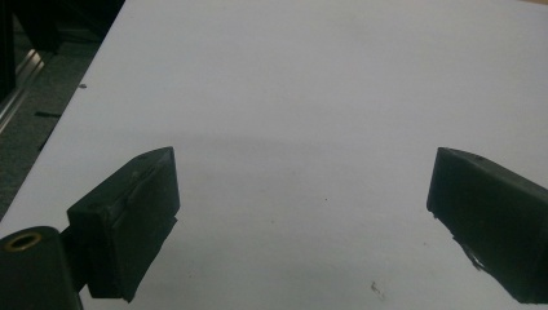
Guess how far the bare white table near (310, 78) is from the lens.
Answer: Approx. 21.2 cm.
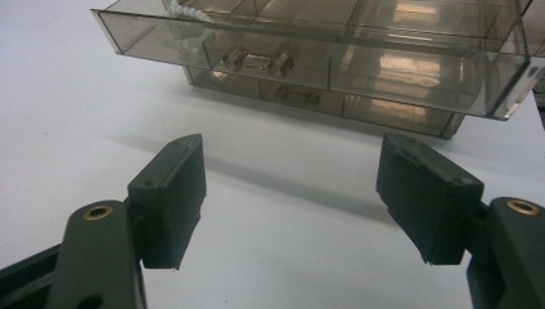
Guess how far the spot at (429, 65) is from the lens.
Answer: Approx. 11.8 cm.
